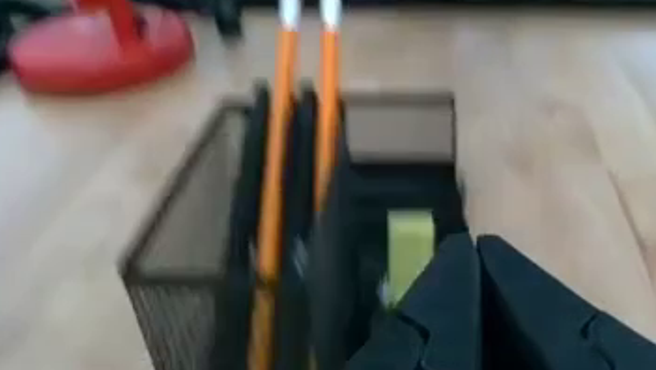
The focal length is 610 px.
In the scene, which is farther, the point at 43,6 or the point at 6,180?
the point at 43,6

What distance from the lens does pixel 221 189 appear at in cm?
23.6

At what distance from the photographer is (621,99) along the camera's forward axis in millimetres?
426

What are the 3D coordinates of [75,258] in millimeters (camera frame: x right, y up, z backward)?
(-131, -38, -342)

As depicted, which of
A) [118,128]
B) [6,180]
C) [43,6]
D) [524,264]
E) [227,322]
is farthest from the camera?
[43,6]

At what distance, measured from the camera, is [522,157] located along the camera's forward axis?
1.233 feet

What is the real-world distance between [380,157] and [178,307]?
0.672ft

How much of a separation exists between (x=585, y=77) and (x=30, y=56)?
0.445 m

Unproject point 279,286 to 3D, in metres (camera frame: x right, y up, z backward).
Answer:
(-0.013, -0.029, -0.180)

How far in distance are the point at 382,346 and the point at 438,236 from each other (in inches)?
9.93

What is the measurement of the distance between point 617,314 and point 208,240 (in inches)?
7.23

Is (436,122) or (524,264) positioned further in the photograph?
(436,122)

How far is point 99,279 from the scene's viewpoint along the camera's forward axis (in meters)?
0.326

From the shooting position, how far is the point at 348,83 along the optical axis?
1.600 ft

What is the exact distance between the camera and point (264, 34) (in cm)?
58.8

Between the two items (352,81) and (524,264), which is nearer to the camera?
(524,264)

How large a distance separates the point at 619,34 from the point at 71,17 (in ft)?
1.640

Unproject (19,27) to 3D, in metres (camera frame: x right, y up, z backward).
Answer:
(-0.296, 0.155, -0.625)

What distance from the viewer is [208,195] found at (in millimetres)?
228

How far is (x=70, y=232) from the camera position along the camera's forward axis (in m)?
0.361

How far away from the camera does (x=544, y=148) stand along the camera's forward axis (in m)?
0.383

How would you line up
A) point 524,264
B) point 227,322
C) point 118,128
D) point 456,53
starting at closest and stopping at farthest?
point 524,264, point 227,322, point 118,128, point 456,53

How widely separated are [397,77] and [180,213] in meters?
0.310
